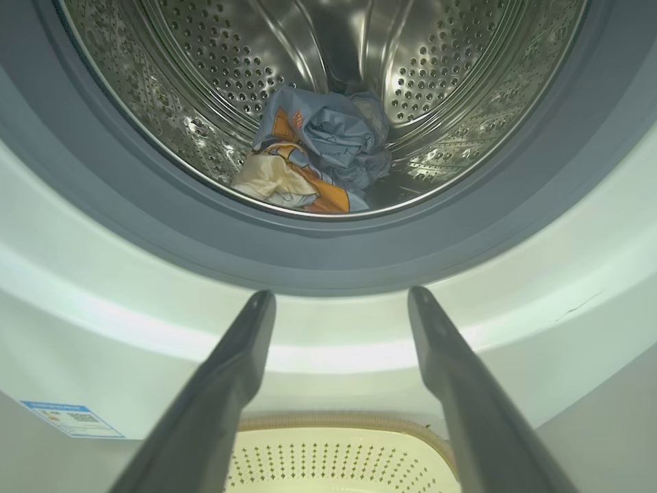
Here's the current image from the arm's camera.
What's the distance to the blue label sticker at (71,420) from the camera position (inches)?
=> 12.7 in
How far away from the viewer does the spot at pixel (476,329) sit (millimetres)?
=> 230 mm
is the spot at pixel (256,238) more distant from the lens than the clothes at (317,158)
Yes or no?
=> no
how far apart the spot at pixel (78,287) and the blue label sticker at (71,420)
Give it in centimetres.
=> 20.4 cm
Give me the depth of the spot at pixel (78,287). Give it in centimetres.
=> 20.5 cm
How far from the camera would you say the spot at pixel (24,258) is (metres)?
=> 0.188 m
